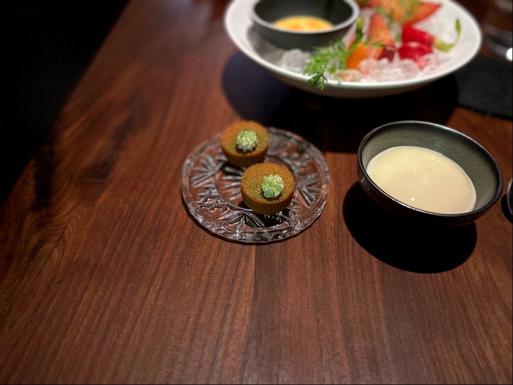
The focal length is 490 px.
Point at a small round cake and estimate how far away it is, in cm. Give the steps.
Position in the image: (267, 187)
Endpoints: (240, 185), (293, 190)
Apparent size = sqrt((293 - 240)**2 + (190 - 185)**2) = 53 px
Actual size ~ 4.2 cm
Depth = focal length * actual size / apparent size = 490 * 4.2 / 53 = 38.8 cm
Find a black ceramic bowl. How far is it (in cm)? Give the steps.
Position in the image: (440, 145)
Endpoints: (358, 147), (502, 187)
Apparent size = sqrt((502 - 358)**2 + (187 - 147)**2) = 149 px
Actual size ~ 11.8 cm
Depth = focal length * actual size / apparent size = 490 * 11.8 / 149 = 38.8 cm
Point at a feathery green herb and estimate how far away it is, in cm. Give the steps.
Position in the image: (331, 58)
Endpoints: (308, 80), (364, 22)
Apparent size = sqrt((364 - 308)**2 + (80 - 22)**2) = 81 px
Actual size ~ 7.7 cm
Depth = focal length * actual size / apparent size = 490 * 7.7 / 81 = 46.6 cm
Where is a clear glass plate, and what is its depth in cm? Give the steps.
Position in the image: (225, 189)
Endpoints: (183, 194), (329, 183)
Apparent size = sqrt((329 - 183)**2 + (194 - 183)**2) = 146 px
Actual size ~ 12.7 cm
Depth = focal length * actual size / apparent size = 490 * 12.7 / 146 = 42.6 cm
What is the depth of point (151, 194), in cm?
43.1
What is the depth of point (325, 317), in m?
0.35
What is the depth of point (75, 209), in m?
0.42
